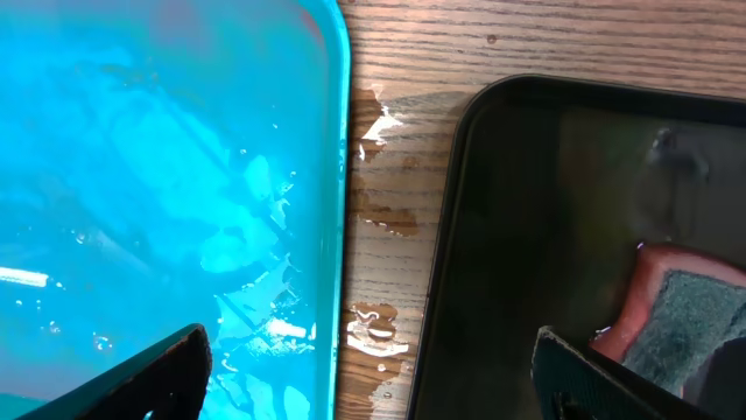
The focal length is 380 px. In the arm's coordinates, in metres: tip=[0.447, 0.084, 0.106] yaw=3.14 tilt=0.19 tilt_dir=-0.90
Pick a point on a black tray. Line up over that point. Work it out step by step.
Black tray: at (525, 235)
Going straight down, the gripper lands at: (395, 217)
Gap right in the image ≈ 0.065 m
Gap up in the image ≈ -0.004 m
Image right, in the arm's axes = (cos(yaw), sin(yaw)) = (cos(3.14), sin(3.14)) = (-1.000, 0.002)
Image up, in the arm's axes = (-sin(yaw), cos(yaw)) = (-0.002, -1.000)
Move = gap right × image right + gap up × image up = 0.065 × (-1.000, 0.002) + (-0.004) × (-0.002, -1.000) = (-0.065, 0.004) m
New position = tip + move = (0.447, 0.084) + (-0.065, 0.004) = (0.382, 0.088) m
Distance to move = √((-0.065)² + 0.004²) = 0.065 m
Lined up already (within 0.02 m)? 0.065 ≥ 0.02, so no
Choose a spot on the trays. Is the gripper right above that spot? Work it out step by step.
Trays: at (291, 321)
Going straight down, the gripper lands at: (395, 217)
Gap right in the image ≈ -0.060 m
Gap up in the image ≈ -0.066 m
Image right, in the arm's axes = (cos(yaw), sin(yaw)) = (cos(3.14), sin(3.14)) = (-1.000, 0.002)
Image up, in the arm's axes = (-sin(yaw), cos(yaw)) = (-0.002, -1.000)
Move = gap right × image right + gap up × image up = -0.060 × (-1.000, 0.002) + (-0.066) × (-0.002, -1.000) = (0.060, 0.066) m
New position = tip + move = (0.447, 0.084) + (0.060, 0.066) = (0.507, 0.150) m
Distance to move = √(0.060² + 0.066²) = 0.089 m
Lined up (within 0.02 m)? 0.089 ≥ 0.02, so no
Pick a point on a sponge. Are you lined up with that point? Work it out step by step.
Sponge: at (682, 315)
Going straight down, the gripper lands at: (395, 217)
Gap right in the image ≈ 0.127 m
Gap up in the image ≈ -0.029 m
Image right, in the arm's axes = (cos(yaw), sin(yaw)) = (cos(3.14), sin(3.14)) = (-1.000, 0.002)
Image up, in the arm's axes = (-sin(yaw), cos(yaw)) = (-0.002, -1.000)
Move = gap right × image right + gap up × image up = 0.127 × (-1.000, 0.002) + (-0.029) × (-0.002, -1.000) = (-0.127, 0.029) m
New position = tip + move = (0.447, 0.084) + (-0.127, 0.029) = (0.320, 0.113) m
Distance to move = √((-0.127)² + 0.029²) = 0.130 m
Lined up (within 0.02 m)? 0.130 ≥ 0.02, so no
